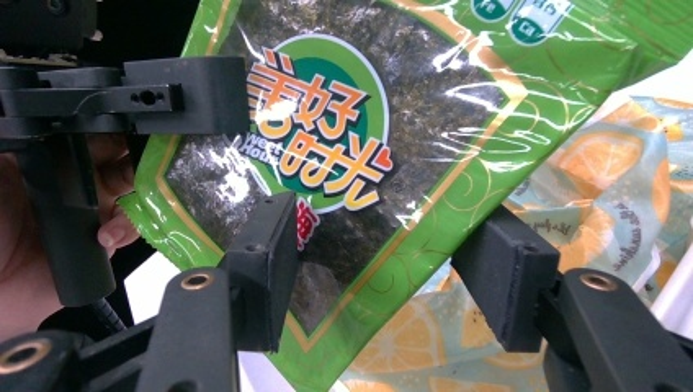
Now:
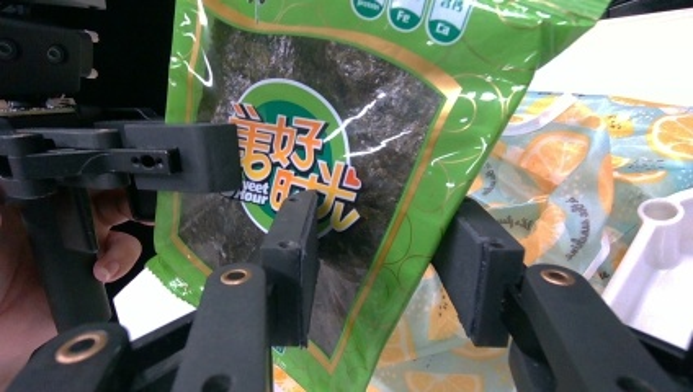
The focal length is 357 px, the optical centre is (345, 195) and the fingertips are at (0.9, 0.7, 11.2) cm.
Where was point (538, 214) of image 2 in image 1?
[581, 219]
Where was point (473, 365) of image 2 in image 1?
[505, 374]
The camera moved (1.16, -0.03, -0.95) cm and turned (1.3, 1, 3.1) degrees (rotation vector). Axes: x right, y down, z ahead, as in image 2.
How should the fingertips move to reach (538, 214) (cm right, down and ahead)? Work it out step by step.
Match in image 1: (581, 219)
Lens distortion: small
With the camera's turn undone = (581, 219) rotated by (-1.3, -1, -3.1) degrees = (574, 214)
Shift in x = 574 − 538 = 36 px
Pixels from centre = 574 − 345 = 229 px
Depth = (focal length × move right − pixels from centre × move ahead) / shift = (357 × 1.16 − 229 × (-0.95)) / 36 = (414.12 − (-217.55)) / 36 = 631.67 / 36 = 17.5 cm
Right of the camera = (x − centre x) × depth / focal length = (538 − 345) × 17.5 / 357 = 9.5 cm
Down from the camera = (y − centre y) × depth / focal length = (214 − 195) × 17.5 / 357 = 0.9 cm
Offset = (right, down, depth) − fingertips = (9.5, 0.9, 17.5) − (0.9, 0.7, 11.2) = (8.6, 0.2, 6.3) cm
Would closing now pinch that exact spot? no
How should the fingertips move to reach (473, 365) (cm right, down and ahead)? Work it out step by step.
Match in image 1: (505, 374)
Lens distortion: small
With the camera's turn undone = (505, 374) rotated by (-1.3, -1, -3.1) degrees = (509, 374)
Shift in x = 509 − 473 = 36 px
Pixels from centre = 509 − 345 = 164 px
Depth = (focal length × move right − pixels from centre × move ahead) / shift = (357 × 1.16 − 164 × (-0.95)) / 36 = (414.12 − (-155.8)) / 36 = 569.92 / 36 = 15.8 cm
Right of the camera = (x − centre x) × depth / focal length = (473 − 345) × 15.8 / 357 = 5.7 cm
Down from the camera = (y − centre y) × depth / focal length = (365 − 195) × 15.8 / 357 = 7.5 cm
Offset = (right, down, depth) − fingertips = (5.7, 7.5, 15.8) − (0.9, 0.7, 11.2) = (4.8, 6.8, 4.6) cm
Would closing now pinch that exact spot? no
